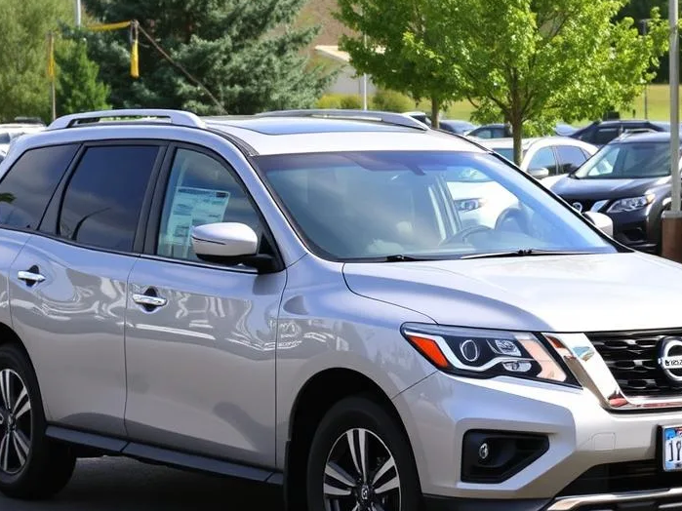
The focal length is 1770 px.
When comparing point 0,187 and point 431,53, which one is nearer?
point 0,187

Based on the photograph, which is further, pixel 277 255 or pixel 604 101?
pixel 604 101

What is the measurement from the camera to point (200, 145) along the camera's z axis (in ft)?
25.6

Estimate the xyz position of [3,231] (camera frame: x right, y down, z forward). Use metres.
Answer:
(-1.71, -0.12, 9.01)

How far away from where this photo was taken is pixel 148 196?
7993 mm

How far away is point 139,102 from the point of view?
49535mm

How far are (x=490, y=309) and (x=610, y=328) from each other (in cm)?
43

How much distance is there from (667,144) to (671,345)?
18.1 meters

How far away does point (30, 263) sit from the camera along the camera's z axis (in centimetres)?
853

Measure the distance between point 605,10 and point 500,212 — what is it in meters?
20.1

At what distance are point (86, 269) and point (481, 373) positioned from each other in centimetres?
255

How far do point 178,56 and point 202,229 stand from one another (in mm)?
42226

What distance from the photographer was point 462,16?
26.7 m

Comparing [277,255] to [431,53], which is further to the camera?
[431,53]

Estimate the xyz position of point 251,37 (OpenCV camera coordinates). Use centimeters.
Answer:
(-259, -630, 5135)

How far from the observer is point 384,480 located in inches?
256

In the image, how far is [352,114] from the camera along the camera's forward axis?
8.64 metres

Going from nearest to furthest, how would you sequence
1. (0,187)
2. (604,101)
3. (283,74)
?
(0,187)
(604,101)
(283,74)

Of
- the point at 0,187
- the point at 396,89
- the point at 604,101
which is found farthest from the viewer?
the point at 396,89

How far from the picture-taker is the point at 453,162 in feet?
26.0

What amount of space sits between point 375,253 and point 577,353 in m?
1.23

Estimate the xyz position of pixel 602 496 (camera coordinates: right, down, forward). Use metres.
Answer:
(0.91, 0.84, 6.15)

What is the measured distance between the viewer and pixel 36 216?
882 cm
